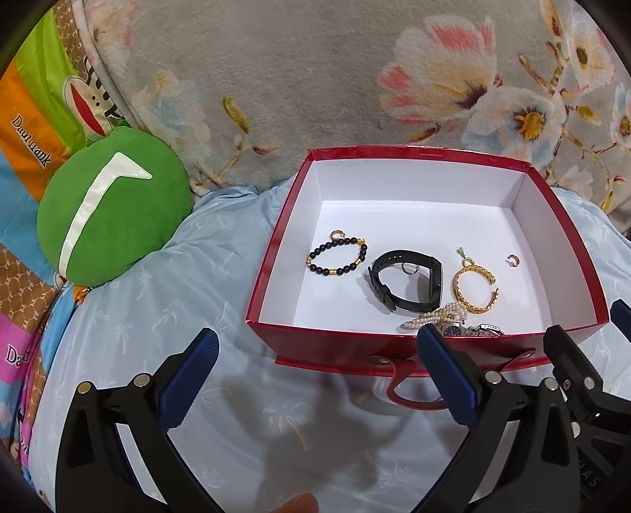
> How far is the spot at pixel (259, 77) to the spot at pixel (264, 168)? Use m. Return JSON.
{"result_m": 0.167}
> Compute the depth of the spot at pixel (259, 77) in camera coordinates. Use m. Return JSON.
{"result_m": 0.267}
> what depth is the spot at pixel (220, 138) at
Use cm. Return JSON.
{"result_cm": 35.8}
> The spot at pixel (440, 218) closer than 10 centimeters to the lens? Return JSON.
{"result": false}
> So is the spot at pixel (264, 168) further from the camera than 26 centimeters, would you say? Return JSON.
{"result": true}
